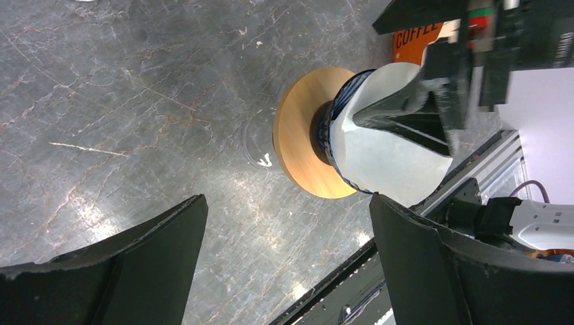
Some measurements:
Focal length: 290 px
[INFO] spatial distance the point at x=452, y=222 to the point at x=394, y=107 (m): 0.48
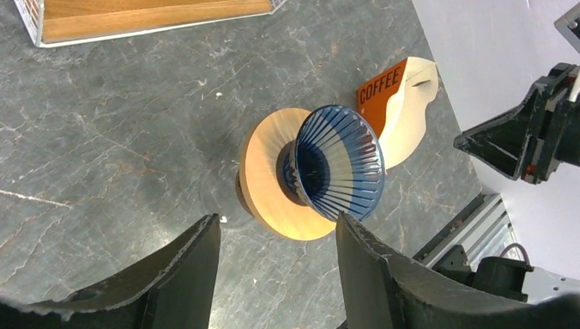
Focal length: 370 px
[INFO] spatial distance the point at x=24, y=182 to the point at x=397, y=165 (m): 0.53
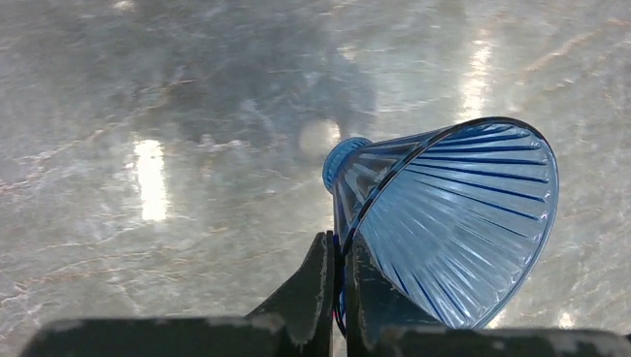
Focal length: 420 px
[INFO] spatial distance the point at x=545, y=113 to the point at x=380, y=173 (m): 0.18
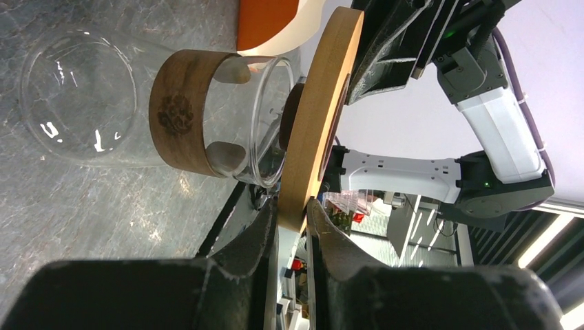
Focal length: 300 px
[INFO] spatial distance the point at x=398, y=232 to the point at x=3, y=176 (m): 1.22
